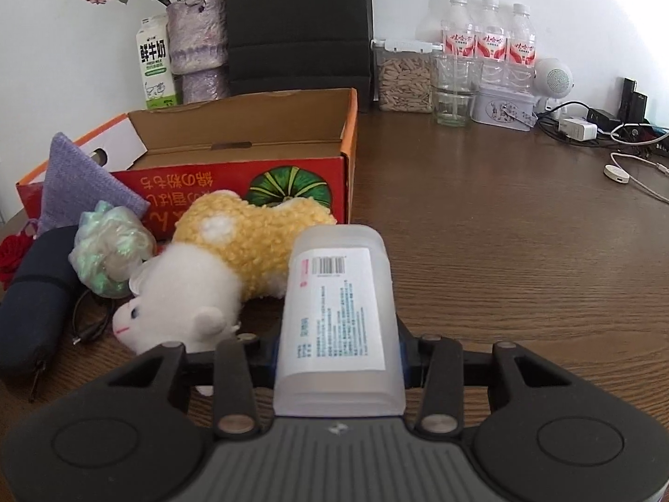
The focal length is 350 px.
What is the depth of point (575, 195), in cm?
31.8
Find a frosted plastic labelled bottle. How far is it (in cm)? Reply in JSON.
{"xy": [339, 348], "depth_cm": 8.8}
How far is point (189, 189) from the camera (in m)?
0.220
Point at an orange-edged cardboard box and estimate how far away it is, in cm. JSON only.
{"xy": [270, 148], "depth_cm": 42.2}
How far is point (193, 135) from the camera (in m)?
0.431
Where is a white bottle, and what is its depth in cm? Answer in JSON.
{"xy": [458, 29], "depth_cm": 50.8}
